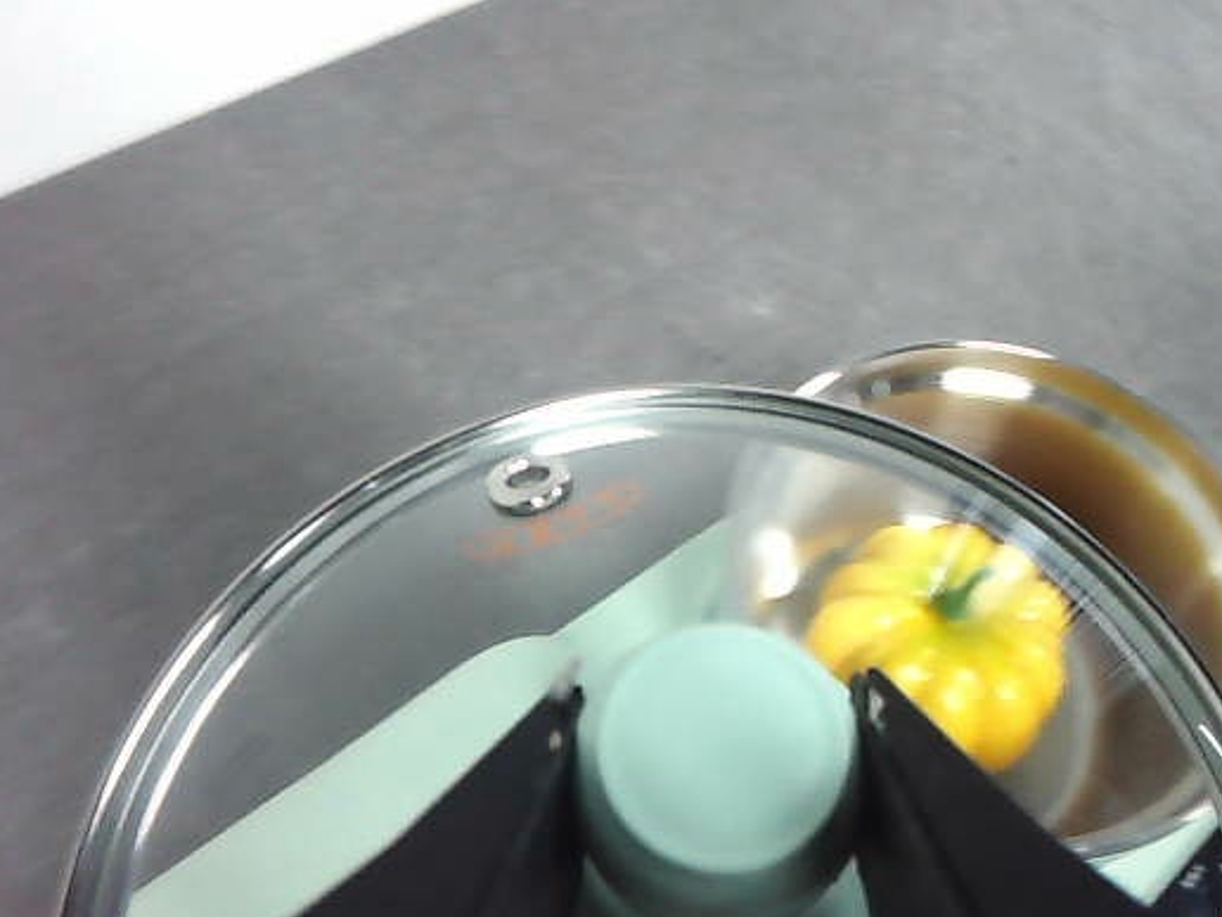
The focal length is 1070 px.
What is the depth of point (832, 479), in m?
0.181
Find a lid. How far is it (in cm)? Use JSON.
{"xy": [635, 541], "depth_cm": 17.4}
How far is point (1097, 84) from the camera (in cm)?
65.1
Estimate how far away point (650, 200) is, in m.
0.562
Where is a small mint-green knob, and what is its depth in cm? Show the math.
Pixel: (718, 735)
Opposite edges: (581, 784), (849, 784)
Apparent size = 849 - 581 = 268 px
Actual size ≈ 2.6 cm
Distance from the camera = focal length × actual size / apparent size = 1070 × 2.6 / 268 = 10.4 cm
